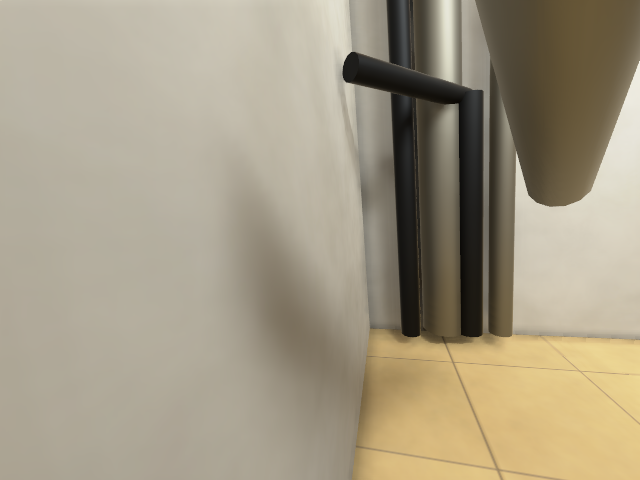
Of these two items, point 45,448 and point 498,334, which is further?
point 498,334

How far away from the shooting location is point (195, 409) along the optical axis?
0.12m

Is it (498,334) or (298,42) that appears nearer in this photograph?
(298,42)

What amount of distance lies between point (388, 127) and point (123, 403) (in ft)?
3.40

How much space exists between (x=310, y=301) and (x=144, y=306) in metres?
0.21

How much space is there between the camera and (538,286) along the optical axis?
0.90 m

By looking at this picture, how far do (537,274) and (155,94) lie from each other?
117.5 centimetres

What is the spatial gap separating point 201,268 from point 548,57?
0.23 metres

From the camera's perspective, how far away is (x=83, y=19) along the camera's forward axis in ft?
0.27

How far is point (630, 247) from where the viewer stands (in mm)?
819

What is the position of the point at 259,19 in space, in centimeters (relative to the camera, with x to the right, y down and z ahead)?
(-4.9, -18.0, 20.4)

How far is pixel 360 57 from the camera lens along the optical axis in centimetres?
54.7

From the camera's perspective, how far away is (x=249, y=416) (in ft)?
0.53

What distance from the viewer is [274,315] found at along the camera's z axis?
8.02 inches

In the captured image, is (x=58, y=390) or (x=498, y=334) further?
(x=498, y=334)

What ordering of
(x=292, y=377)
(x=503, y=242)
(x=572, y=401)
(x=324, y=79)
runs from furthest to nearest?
(x=503, y=242)
(x=572, y=401)
(x=324, y=79)
(x=292, y=377)

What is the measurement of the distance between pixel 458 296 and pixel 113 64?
3.237 ft

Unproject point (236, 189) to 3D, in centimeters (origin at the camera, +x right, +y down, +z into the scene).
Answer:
(-5.3, -3.2, 16.0)

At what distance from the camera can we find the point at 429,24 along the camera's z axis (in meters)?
0.76

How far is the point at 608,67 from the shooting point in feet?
0.49

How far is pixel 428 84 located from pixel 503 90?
585 mm

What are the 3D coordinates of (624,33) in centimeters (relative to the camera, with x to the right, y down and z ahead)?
(16.0, -10.9, 13.2)

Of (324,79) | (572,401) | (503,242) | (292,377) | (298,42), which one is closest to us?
(292,377)
